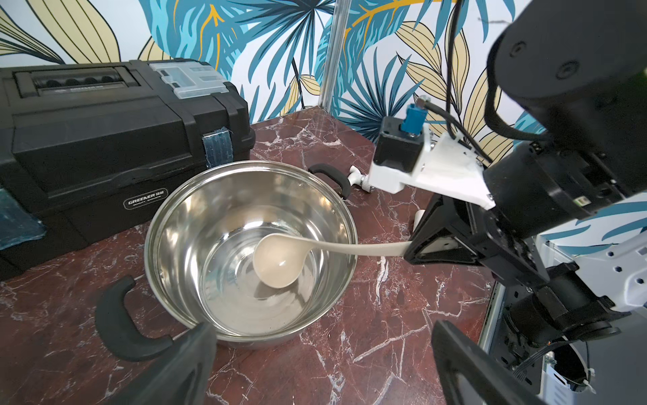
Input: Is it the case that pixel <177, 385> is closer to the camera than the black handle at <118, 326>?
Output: yep
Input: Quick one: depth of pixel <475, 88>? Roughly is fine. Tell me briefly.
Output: 564 millimeters.
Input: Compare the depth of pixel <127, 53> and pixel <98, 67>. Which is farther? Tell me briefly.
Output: Pixel <127, 53>, I'd say.
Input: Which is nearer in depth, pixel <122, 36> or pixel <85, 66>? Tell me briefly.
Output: Pixel <85, 66>, it seems.
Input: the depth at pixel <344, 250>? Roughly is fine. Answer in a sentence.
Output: I'd estimate 288 millimeters.
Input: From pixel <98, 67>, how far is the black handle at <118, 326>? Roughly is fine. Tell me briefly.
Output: About 389 millimeters, straight-line.
